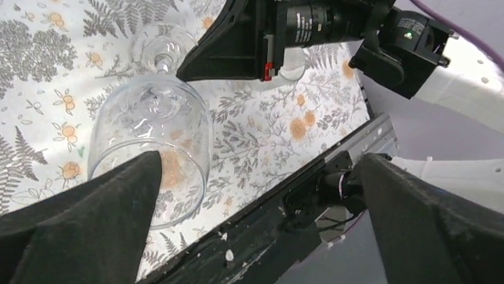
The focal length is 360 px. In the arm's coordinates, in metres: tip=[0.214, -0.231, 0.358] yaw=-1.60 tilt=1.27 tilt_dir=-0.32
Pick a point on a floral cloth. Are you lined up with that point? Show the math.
Floral cloth: at (60, 19)
Spot straight below the gripper: (58, 195)
Gap right in the image ≈ -0.029 m
Gap up in the image ≈ 0.197 m
Image right, in the arm's axes = (cos(yaw), sin(yaw)) = (cos(-1.60), sin(-1.60)) = (-0.029, -1.000)
Image up, in the arm's axes = (-sin(yaw), cos(yaw)) = (1.000, -0.029)
Move = gap right * image right + gap up * image up = -0.029 * (-0.029, -1.000) + 0.197 * (1.000, -0.029) = (0.198, 0.023) m
Target = tip + move = (0.214, -0.231) + (0.198, 0.023) = (0.412, -0.208) m
Distance to move = sqrt(0.198^2 + 0.023^2) = 0.199 m
Lined up (within 0.02 m)? 0.199 >= 0.02, so no
